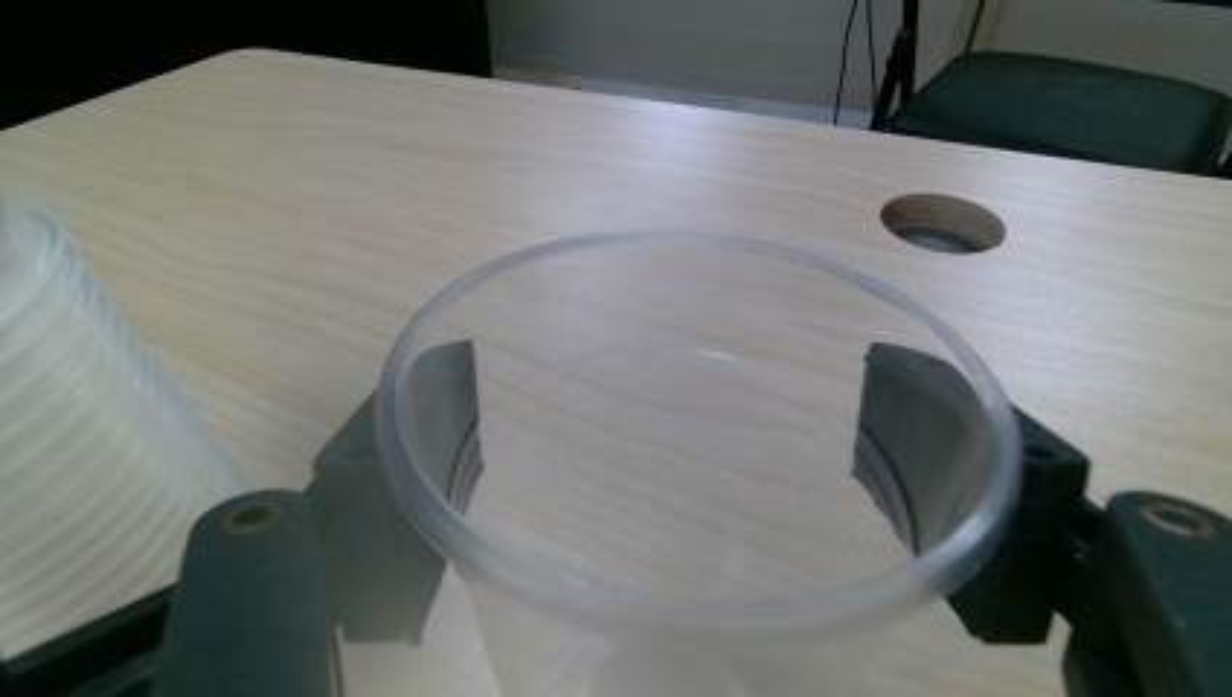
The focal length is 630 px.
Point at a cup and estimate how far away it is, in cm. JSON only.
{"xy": [663, 509], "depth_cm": 18.4}
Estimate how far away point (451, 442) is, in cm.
11.1
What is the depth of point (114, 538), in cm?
11.9
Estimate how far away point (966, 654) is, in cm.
13.8
